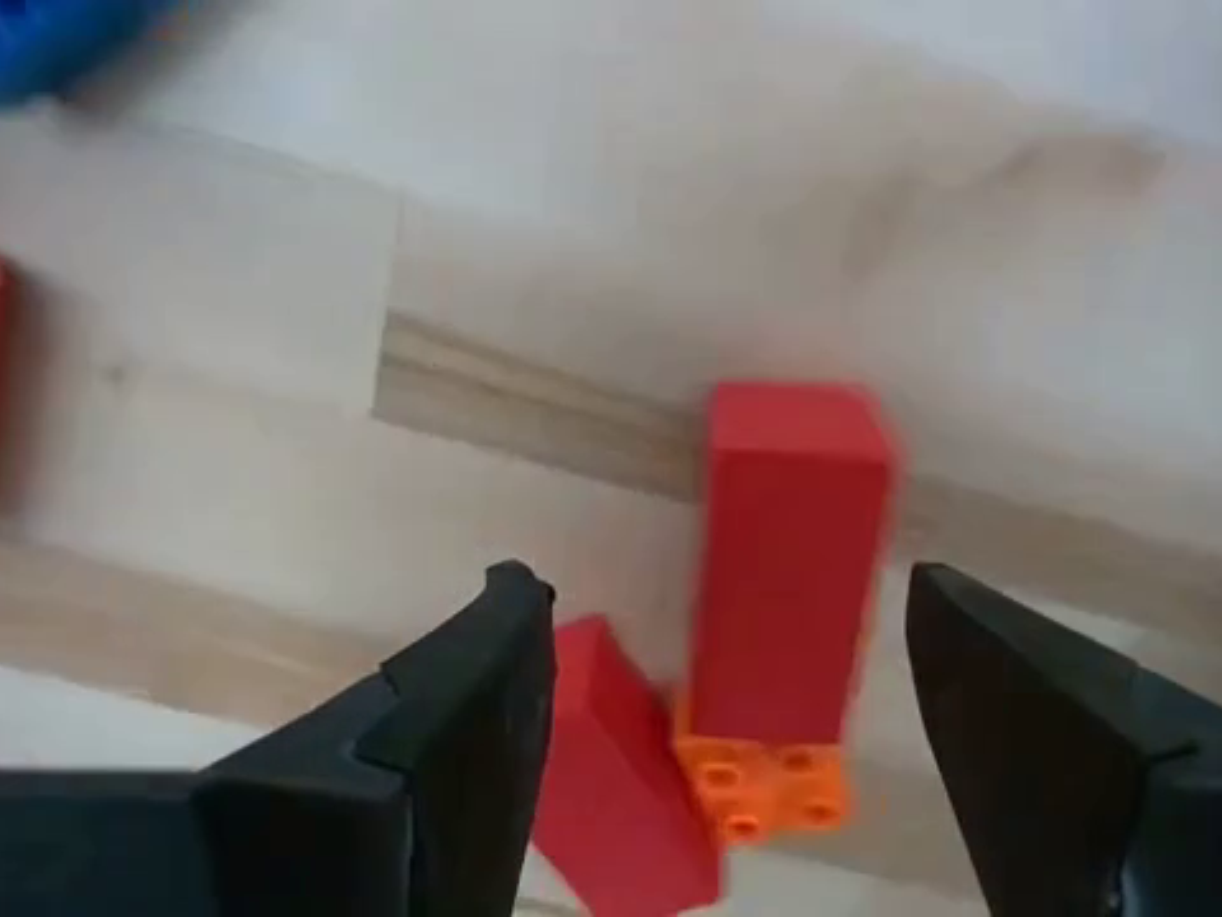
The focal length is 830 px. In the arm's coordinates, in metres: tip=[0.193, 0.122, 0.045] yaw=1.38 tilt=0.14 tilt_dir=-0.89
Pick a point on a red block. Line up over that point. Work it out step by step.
Red block: pixel (803, 454)
Going straight down, the gripper lands at: (734, 505)
Offset right in the picture ~ 0.010 m
Offset up in the picture ~ 0.009 m
Picture right, in the arm's axes = (cos(yaw), sin(yaw)) = (cos(1.38), sin(1.38)) = (0.190, 0.982)
Picture up, in the arm's axes = (-sin(yaw), cos(yaw)) = (-0.982, 0.190)
Move = offset right * picture right + offset up * picture up = 0.010 * (0.190, 0.982) + 0.009 * (-0.982, 0.190) = (-0.007, 0.012) m
Target = tip + move = (0.193, 0.122) + (-0.007, 0.012) = (0.186, 0.134) m
Length of the move = sqrt((-0.007)**2 + 0.012**2) = 0.014 m
Lined up before moving (within 0.02 m)? 0.014 < 0.02, so yes
